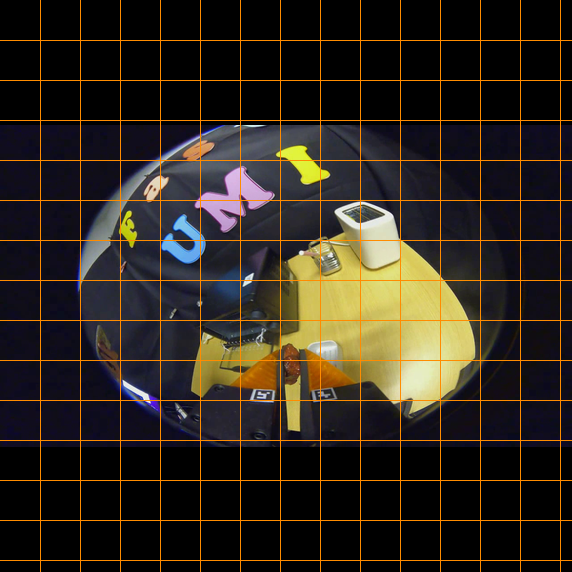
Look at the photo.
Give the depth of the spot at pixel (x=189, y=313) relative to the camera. 1.100 meters
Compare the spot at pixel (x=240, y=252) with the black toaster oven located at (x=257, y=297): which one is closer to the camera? The black toaster oven located at (x=257, y=297)
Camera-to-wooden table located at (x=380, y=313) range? 0.303 meters
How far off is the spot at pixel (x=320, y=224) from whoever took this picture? 0.682 meters
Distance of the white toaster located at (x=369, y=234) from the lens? 0.276 meters
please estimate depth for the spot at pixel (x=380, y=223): 0.247 meters
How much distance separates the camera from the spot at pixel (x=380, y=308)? 0.308 meters
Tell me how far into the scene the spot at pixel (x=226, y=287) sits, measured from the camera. 0.438 meters
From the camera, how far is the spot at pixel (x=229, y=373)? 0.471 meters
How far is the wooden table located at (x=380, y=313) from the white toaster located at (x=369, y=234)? 0.213 meters
